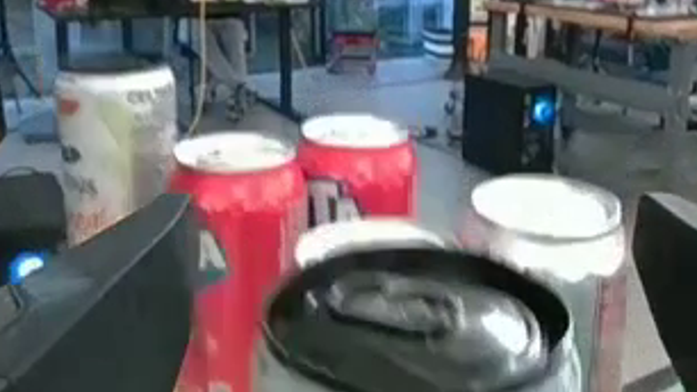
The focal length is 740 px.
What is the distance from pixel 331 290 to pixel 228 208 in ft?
0.562

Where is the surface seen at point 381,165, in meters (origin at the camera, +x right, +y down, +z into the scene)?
(0.016, -0.015, 0.359)

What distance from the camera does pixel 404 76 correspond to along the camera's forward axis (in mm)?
5121

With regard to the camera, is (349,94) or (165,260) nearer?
(165,260)

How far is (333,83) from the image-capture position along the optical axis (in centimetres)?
503.0

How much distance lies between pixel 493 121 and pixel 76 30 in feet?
7.333

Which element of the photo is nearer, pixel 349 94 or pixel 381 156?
pixel 381 156

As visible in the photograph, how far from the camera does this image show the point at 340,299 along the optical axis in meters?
0.155

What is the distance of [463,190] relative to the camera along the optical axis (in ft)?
10.888

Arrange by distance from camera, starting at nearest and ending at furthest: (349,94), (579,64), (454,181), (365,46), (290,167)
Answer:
1. (290,167)
2. (454,181)
3. (579,64)
4. (349,94)
5. (365,46)

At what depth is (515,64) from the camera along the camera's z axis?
11.991ft

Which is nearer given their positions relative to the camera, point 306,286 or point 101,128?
point 306,286

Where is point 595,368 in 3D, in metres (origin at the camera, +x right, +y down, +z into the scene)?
(0.088, 0.061, 0.271)

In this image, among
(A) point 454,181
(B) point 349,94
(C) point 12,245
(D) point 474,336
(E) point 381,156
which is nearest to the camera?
(D) point 474,336

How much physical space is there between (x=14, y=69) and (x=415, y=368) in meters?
4.132

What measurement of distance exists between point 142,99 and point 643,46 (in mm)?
3439

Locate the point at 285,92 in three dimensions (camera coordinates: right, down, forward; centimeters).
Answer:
(-38.0, -63.5, 448.6)

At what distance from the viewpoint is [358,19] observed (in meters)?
5.119

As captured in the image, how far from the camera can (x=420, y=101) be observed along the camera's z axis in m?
4.580

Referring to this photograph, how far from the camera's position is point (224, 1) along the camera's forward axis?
3816 mm

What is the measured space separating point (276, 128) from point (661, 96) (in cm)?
202.2

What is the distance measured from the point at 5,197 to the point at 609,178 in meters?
2.454

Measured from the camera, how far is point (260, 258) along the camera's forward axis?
0.328 meters
